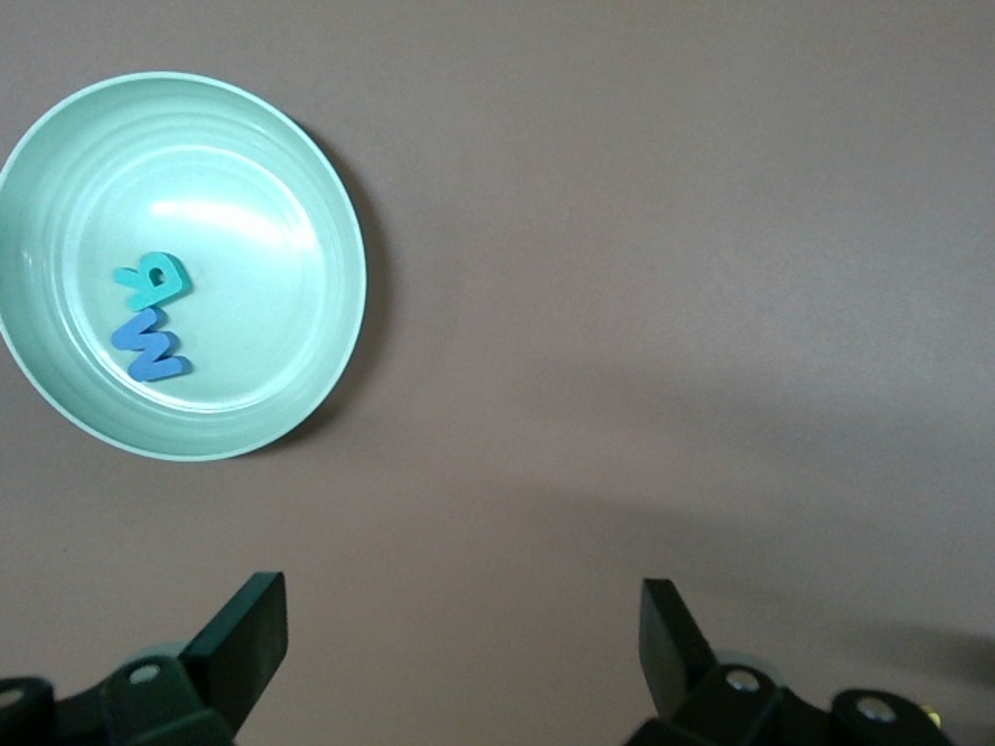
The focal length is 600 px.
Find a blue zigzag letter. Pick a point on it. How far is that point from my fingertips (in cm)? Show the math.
Where the fingertips would meet: at (464, 607), depth ≈ 16.4 cm
Blue zigzag letter: at (153, 366), depth ≈ 33.3 cm
Forward = object depth − fingertip depth = 33.3 − 16.4 = 16.9 cm
Right of the fingertips ≈ -18.4 cm
Down from the fingertips ≈ -7.0 cm
Total distance = √(forward² + right² + down²) = √(16.9² + (-18.4)² + (-7.0)²) = 25.9 cm
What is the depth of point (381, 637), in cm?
36.8
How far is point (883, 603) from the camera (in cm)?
36.4
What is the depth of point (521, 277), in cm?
33.6
